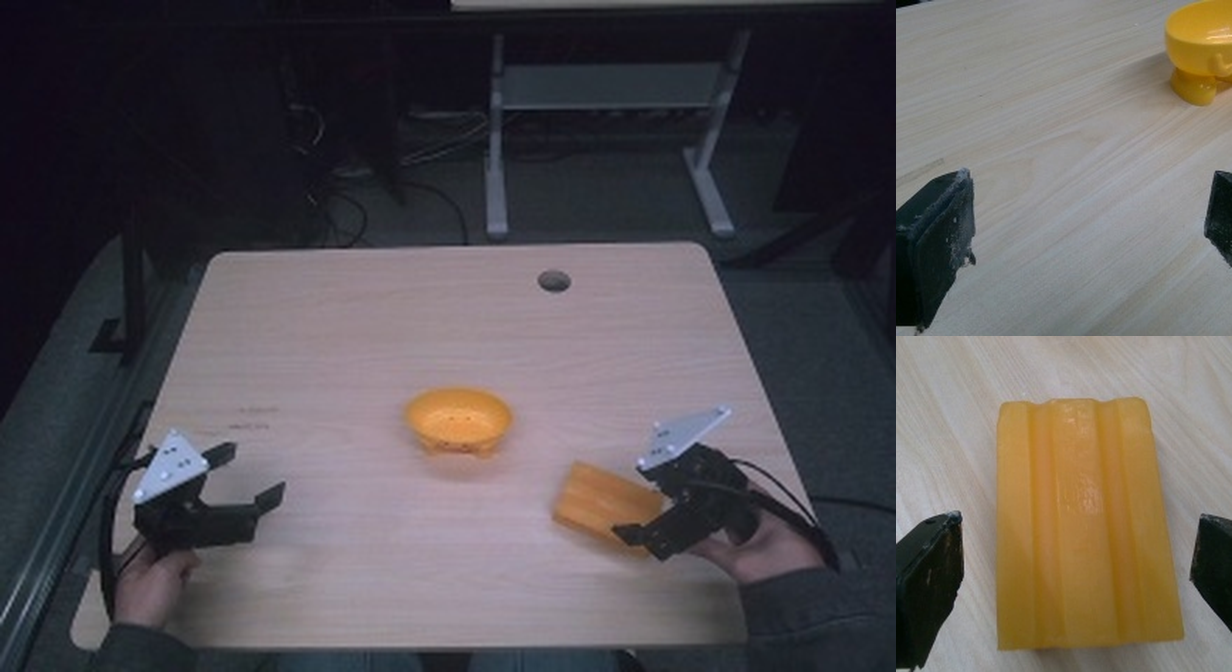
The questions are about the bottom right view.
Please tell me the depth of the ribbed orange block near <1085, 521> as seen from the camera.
about 0.128 meters
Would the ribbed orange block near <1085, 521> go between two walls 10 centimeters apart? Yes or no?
yes
